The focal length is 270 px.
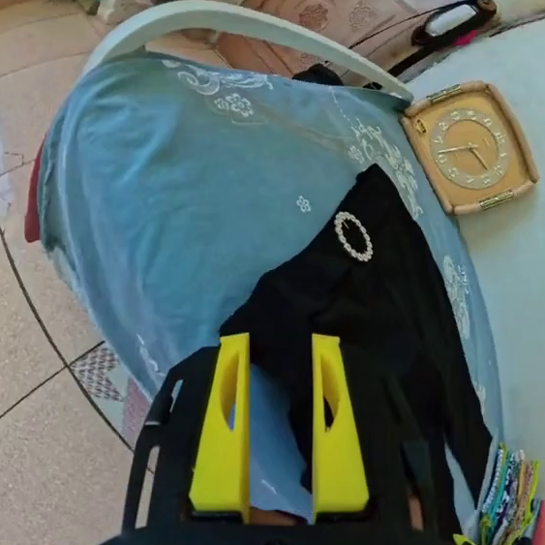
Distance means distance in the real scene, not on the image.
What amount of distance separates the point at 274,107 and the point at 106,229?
343 mm

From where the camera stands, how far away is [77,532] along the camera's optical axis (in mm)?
440

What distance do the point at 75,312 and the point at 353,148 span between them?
35.19 inches

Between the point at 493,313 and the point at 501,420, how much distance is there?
2.056 ft

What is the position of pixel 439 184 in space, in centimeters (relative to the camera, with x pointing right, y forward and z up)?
(59.9, 88.9, 35.7)

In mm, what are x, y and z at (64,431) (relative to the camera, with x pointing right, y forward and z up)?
(-636, 573, -422)

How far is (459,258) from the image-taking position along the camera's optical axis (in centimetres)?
84.8

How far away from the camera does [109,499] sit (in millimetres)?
553

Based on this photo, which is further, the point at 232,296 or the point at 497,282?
the point at 497,282

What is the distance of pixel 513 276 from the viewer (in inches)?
34.69

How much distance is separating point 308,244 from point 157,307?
216 mm

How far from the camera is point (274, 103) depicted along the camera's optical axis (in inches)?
17.60

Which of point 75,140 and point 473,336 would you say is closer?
point 75,140

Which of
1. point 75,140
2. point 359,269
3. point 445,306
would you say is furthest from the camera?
point 445,306

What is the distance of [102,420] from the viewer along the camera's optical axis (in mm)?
652

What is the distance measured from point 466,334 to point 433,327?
0.309m

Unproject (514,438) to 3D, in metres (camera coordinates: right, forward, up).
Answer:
(1.424, 0.976, -0.836)

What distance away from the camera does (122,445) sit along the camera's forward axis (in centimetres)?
65.4

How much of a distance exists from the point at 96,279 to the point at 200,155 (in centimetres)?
19.3

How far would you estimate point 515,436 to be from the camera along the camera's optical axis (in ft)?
3.190

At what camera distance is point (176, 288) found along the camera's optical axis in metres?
0.267

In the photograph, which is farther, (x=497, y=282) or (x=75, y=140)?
(x=497, y=282)

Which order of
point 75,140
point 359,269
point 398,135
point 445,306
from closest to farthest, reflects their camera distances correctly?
point 75,140 < point 359,269 < point 445,306 < point 398,135
